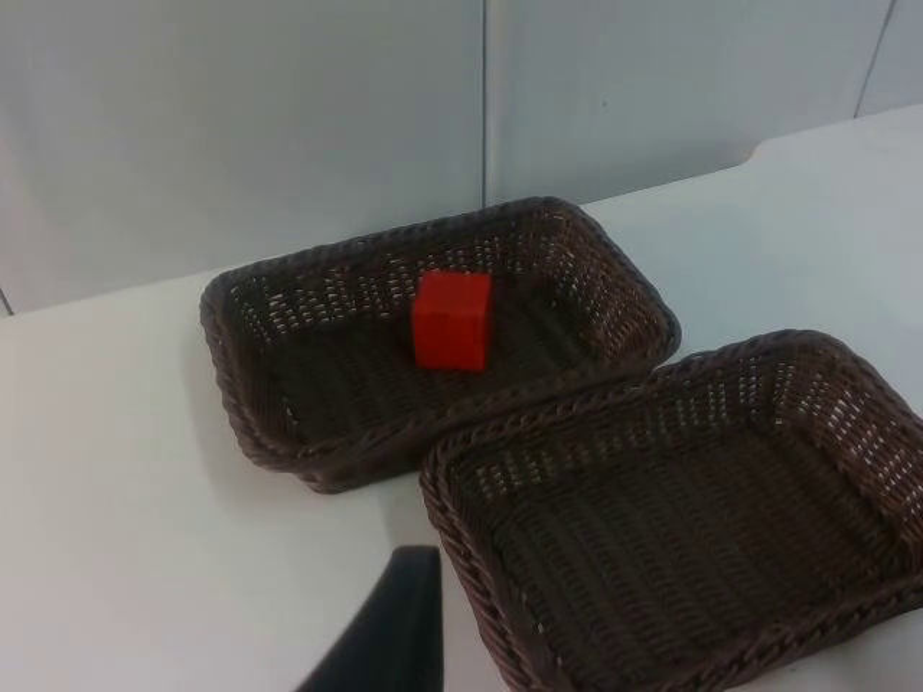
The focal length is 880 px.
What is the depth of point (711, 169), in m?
0.858
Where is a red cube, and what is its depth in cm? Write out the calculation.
Pixel: (450, 322)
Endpoints: (447, 370), (453, 272)
Span in the image = √((453 - 447)² + (370 - 272)²) = 98 px
Actual span ≈ 6.7 cm
Distance from the camera = focal length · actual span / span in the image = 880 · 6.7 / 98 = 60.2 cm
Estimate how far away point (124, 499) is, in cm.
56.1
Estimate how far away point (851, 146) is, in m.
0.852
